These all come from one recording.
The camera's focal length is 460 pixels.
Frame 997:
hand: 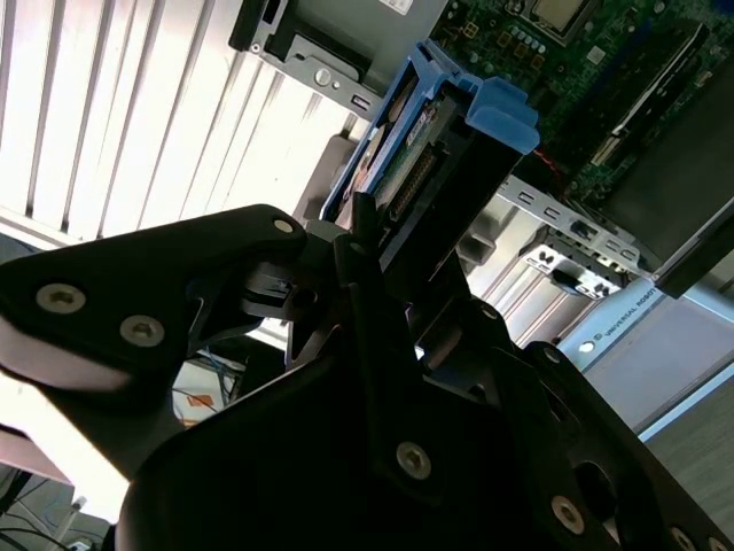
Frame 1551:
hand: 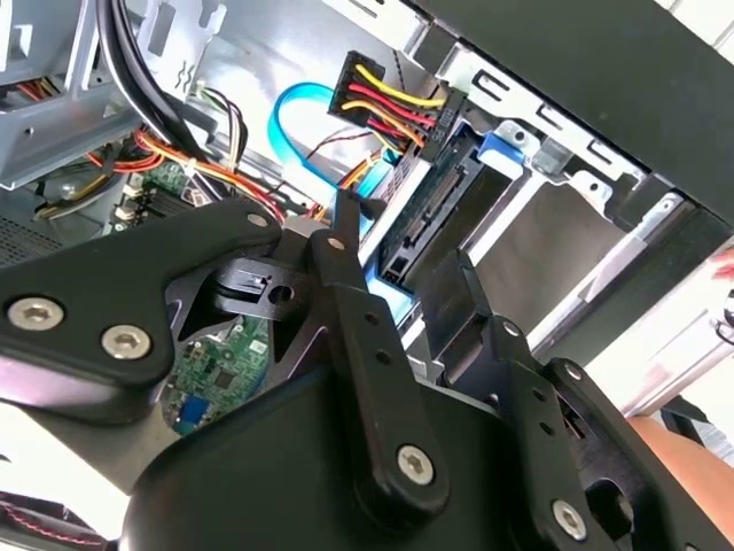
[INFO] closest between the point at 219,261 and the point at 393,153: The point at 219,261
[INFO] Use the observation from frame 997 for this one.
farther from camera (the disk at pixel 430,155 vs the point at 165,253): The disk at pixel 430,155
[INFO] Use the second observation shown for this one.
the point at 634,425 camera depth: 43.8cm
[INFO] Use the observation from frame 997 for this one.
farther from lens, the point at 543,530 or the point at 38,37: The point at 38,37
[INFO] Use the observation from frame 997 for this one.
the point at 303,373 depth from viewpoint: 8.1cm
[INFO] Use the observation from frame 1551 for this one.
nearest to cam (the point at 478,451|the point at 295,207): The point at 478,451
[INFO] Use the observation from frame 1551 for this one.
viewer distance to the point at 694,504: 9.1cm
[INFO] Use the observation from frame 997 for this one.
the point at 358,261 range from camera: 11.1cm
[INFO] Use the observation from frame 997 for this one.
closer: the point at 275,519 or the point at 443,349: The point at 275,519
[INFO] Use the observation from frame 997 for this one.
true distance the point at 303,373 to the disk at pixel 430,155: 7.6cm
